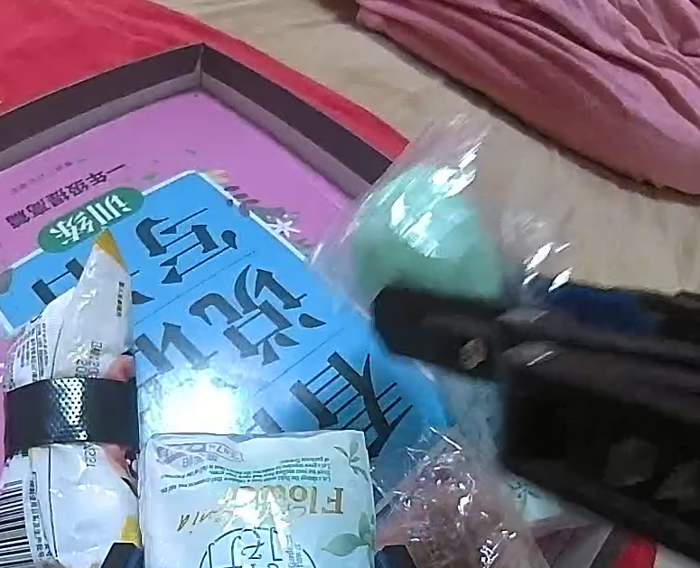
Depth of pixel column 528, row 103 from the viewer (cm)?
I'd estimate 37.1 centimeters.
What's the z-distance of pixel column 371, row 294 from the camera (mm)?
Roughly 148 millimeters.
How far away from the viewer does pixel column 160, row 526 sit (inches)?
Pixel column 160, row 526 sits about 3.9 inches away.
